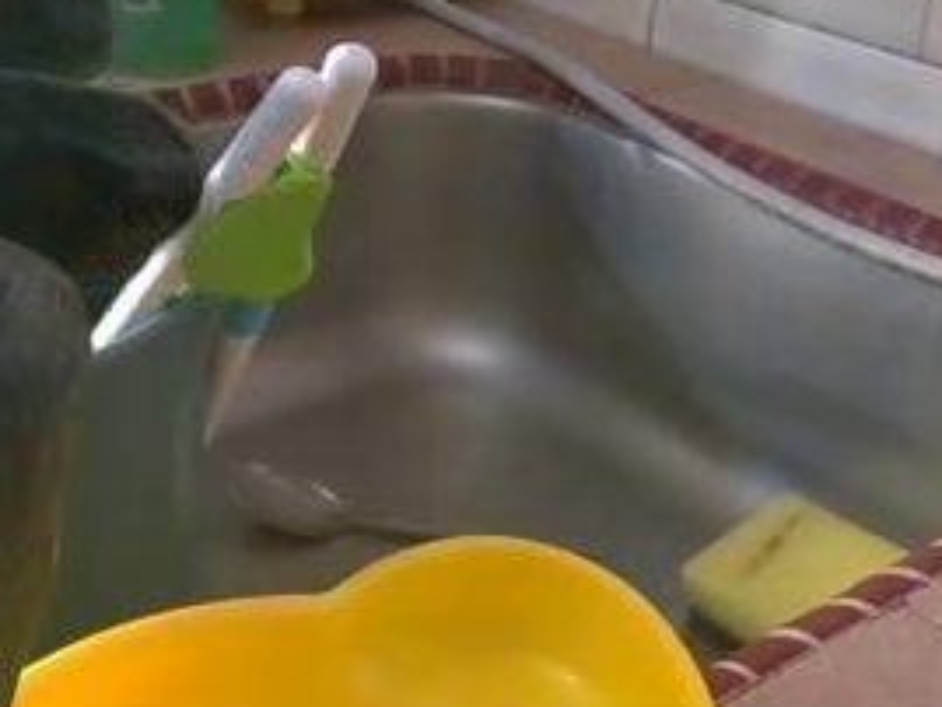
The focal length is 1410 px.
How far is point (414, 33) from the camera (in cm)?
74.0
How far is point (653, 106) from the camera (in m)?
0.66
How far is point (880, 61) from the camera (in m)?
0.63
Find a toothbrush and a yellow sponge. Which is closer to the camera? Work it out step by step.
Toothbrush: at (288, 113), depth ≈ 20.0 cm
Yellow sponge: at (793, 554), depth ≈ 54.8 cm
Comparison: 20.0 < 54.8
Closer to the camera: toothbrush
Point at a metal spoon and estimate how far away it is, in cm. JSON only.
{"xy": [295, 509], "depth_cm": 60.1}
